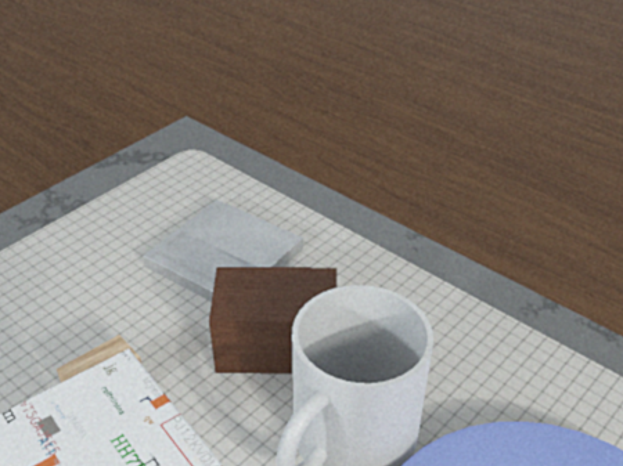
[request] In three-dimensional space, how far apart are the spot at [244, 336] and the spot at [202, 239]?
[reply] about 136 mm
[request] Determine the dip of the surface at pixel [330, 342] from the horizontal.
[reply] about 90 degrees
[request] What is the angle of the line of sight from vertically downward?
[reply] about 51 degrees
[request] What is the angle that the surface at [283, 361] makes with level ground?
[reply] about 90 degrees
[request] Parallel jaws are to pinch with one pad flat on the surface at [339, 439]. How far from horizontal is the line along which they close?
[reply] about 0 degrees
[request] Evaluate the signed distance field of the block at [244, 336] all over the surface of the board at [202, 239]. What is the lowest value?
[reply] about 6 mm
